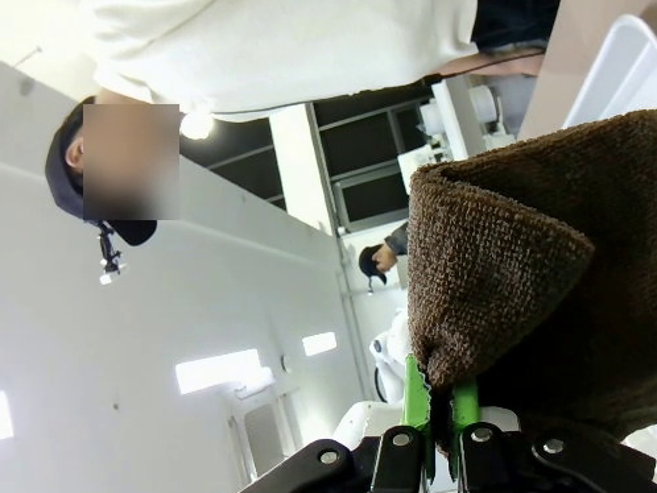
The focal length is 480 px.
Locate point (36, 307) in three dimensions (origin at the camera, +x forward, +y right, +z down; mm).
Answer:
(1751, -1221, 257)

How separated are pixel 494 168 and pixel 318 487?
8.6 centimetres

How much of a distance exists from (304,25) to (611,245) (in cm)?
53.8

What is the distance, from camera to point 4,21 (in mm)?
2586

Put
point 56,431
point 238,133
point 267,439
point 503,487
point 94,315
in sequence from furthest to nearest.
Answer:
point 238,133 → point 267,439 → point 94,315 → point 56,431 → point 503,487

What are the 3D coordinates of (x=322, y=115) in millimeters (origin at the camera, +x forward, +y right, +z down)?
(6107, -83, -1705)

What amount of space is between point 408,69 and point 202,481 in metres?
2.472

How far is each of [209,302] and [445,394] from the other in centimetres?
306.3

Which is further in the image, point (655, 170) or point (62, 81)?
point (62, 81)

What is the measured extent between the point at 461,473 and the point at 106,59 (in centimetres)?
64.8

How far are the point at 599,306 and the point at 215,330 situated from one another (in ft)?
10.054

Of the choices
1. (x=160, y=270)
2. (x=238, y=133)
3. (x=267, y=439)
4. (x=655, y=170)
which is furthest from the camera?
(x=238, y=133)

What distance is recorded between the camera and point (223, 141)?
5224 millimetres

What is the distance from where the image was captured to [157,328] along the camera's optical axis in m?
2.493

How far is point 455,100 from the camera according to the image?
1.941 meters

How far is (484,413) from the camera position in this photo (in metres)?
0.107

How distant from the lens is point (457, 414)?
10.5 centimetres

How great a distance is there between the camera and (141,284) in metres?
2.476

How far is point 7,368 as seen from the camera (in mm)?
1521

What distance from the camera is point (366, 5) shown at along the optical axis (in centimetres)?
54.6

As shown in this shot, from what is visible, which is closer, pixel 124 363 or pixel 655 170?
pixel 655 170

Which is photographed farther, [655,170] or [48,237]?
[48,237]

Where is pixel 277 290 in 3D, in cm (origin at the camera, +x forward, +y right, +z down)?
(407.1, -43.3, 37.6)
